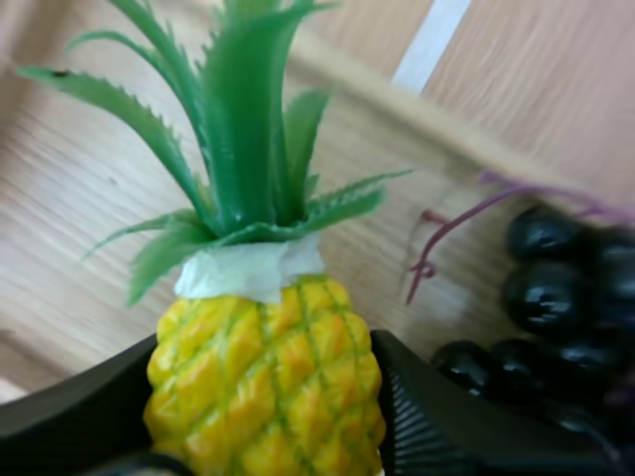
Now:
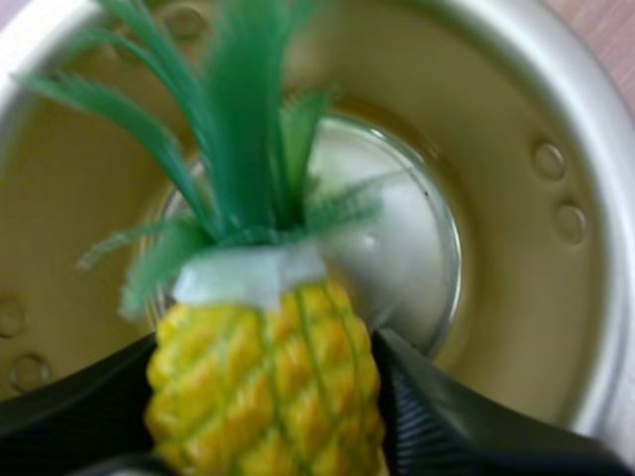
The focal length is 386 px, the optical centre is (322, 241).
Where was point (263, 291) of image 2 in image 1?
moved
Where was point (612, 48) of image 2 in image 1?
out of view
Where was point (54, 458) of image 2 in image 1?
on the gripper
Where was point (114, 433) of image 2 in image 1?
on the gripper
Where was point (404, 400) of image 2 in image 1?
on the gripper
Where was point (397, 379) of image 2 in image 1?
on the gripper
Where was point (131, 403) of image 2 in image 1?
on the gripper
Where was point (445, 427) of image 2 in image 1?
on the gripper
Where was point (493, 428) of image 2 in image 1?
on the gripper
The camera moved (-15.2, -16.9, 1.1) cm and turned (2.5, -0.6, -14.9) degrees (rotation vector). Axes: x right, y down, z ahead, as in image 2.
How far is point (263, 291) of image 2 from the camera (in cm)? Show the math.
Same point in image 1: it moved, so can't triangulate
Estimated depth ≈ 8.6 cm
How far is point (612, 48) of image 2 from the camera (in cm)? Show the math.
Same point in image 1: out of view, so can't triangulate
Estimated depth ≈ 14.4 cm
